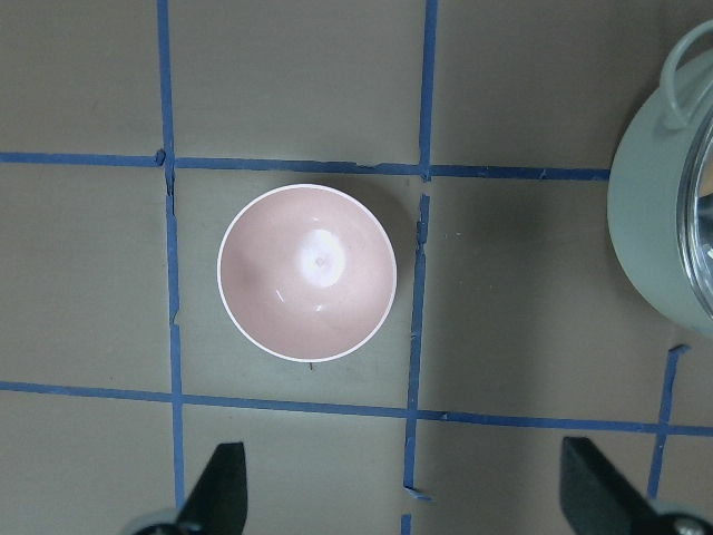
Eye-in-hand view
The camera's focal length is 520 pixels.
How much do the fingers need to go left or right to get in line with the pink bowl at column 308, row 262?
left 6.3 centimetres
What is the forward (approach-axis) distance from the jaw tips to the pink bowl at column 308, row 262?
32.7 centimetres
